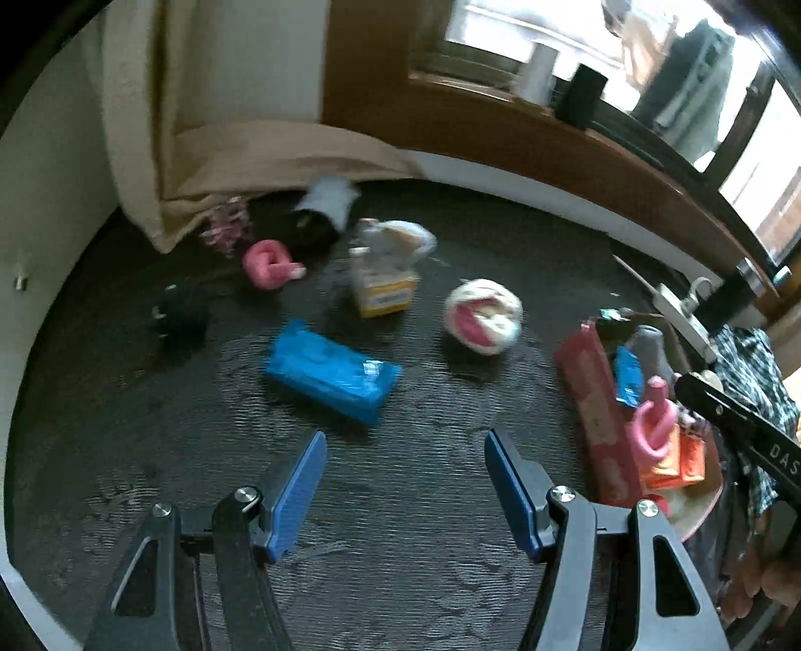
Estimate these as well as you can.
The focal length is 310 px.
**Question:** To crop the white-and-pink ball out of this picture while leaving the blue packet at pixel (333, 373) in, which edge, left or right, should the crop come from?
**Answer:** right

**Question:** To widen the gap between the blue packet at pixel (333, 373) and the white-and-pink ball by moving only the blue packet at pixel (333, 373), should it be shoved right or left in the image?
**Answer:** left

